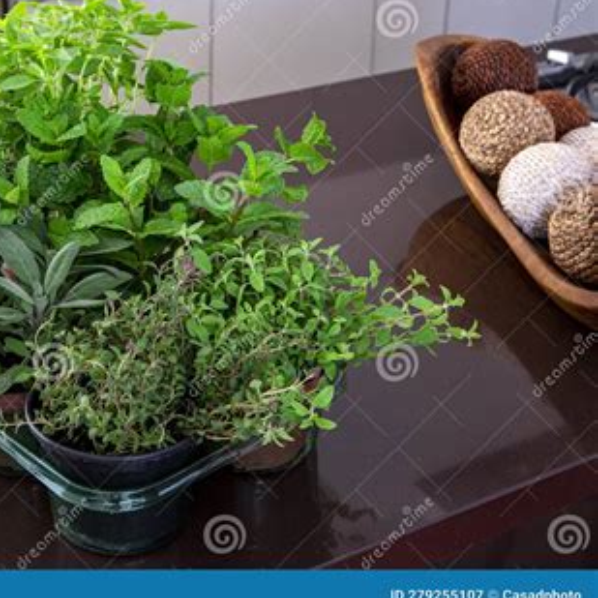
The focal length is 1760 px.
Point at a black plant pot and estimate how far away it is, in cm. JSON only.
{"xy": [117, 477], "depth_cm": 134.1}
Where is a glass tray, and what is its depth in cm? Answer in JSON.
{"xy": [31, 449], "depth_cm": 140.3}
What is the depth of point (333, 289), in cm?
141.8
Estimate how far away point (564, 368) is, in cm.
164.7
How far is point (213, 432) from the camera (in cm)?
134.5
